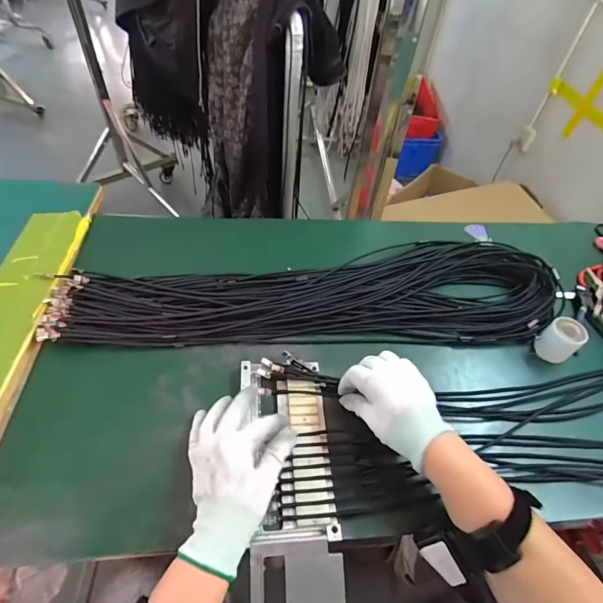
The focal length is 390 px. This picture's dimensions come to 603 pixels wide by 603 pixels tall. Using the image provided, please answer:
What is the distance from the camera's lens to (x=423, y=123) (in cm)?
193.3

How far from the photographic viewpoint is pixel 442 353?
0.55m

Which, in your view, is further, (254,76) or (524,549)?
(254,76)

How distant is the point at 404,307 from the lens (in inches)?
22.64

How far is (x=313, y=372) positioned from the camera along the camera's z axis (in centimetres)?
49.4

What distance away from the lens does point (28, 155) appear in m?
2.24

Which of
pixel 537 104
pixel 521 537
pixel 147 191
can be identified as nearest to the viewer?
pixel 521 537

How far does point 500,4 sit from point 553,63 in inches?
18.00

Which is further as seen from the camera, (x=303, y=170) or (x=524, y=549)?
(x=303, y=170)

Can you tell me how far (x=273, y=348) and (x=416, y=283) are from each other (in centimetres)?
24.4

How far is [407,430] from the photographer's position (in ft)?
1.27

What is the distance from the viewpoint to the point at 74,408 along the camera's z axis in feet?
1.48

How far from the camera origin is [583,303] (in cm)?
61.0

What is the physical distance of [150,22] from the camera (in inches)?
33.41

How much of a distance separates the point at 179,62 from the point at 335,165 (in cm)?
79.1

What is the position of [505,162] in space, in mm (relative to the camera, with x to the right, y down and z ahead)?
(828, -562, 1560)

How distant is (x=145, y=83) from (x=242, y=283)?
1394 mm

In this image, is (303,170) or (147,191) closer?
(147,191)

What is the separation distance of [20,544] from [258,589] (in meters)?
0.23

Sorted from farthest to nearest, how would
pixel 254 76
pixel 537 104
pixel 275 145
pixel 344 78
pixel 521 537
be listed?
1. pixel 537 104
2. pixel 344 78
3. pixel 275 145
4. pixel 254 76
5. pixel 521 537

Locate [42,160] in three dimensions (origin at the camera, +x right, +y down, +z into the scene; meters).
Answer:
(-1.529, -0.835, 2.277)

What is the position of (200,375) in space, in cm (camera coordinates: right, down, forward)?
(-12.9, 9.4, 49.0)

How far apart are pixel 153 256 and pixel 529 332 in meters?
0.62
